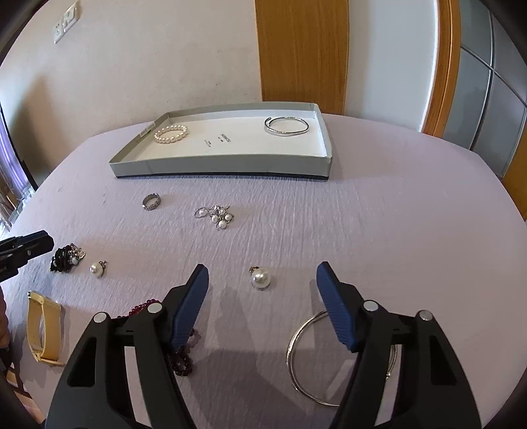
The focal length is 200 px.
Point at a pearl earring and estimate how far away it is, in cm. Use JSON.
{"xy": [260, 277], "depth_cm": 13.7}
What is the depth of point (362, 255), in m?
0.144
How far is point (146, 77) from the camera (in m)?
0.341
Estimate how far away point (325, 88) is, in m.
0.312
